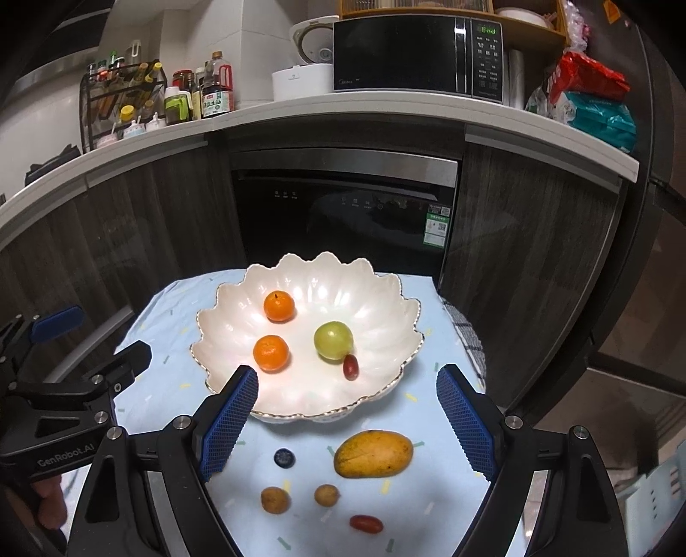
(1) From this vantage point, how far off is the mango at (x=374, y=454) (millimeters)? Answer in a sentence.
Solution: Measured from the camera, the mango at (x=374, y=454) is 208 millimeters away.
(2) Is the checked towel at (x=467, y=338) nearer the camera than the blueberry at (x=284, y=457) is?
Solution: no
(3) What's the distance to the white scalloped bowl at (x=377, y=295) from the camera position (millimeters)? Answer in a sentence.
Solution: In camera coordinates, the white scalloped bowl at (x=377, y=295) has a depth of 385 millimeters.
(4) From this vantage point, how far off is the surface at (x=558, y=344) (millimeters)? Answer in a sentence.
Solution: Looking through the camera, the surface at (x=558, y=344) is about 465 millimeters away.
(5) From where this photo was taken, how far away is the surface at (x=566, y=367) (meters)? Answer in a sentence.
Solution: In this image, the depth of the surface at (x=566, y=367) is roughly 0.419 meters.
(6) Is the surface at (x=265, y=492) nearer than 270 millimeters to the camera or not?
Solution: yes
